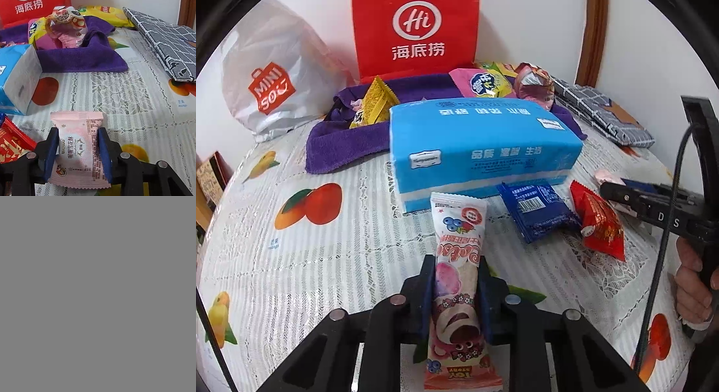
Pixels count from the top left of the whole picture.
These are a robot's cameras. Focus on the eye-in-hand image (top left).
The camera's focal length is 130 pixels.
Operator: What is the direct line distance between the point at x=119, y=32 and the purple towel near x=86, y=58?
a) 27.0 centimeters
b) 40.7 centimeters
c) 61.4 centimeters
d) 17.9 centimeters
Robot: d) 17.9 centimeters
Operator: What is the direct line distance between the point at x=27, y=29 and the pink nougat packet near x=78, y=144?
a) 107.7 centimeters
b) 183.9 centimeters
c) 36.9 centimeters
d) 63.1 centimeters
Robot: c) 36.9 centimeters
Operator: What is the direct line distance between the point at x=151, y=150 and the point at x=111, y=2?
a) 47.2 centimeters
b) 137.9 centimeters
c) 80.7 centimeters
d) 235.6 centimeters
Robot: a) 47.2 centimeters
